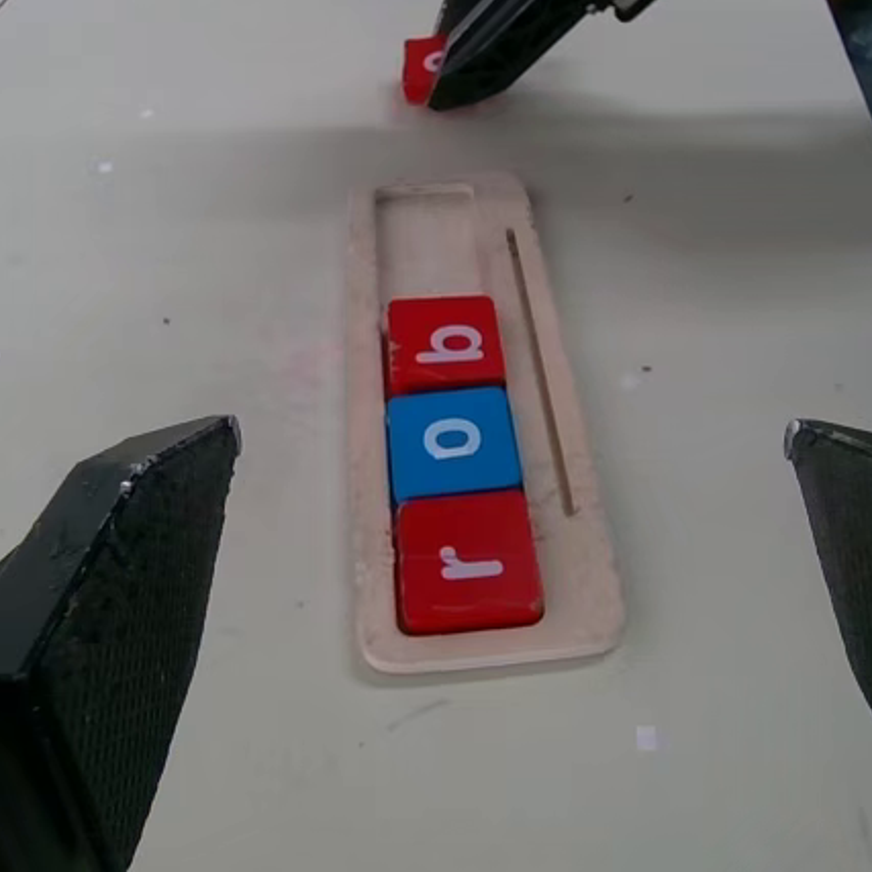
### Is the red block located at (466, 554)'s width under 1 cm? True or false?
false

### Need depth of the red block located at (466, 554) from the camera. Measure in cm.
17.9 cm

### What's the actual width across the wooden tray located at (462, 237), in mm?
60 mm

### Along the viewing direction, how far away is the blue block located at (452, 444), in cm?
19.8 cm

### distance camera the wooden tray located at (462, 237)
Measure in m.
0.253 m

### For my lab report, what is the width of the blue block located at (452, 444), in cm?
3.0 cm

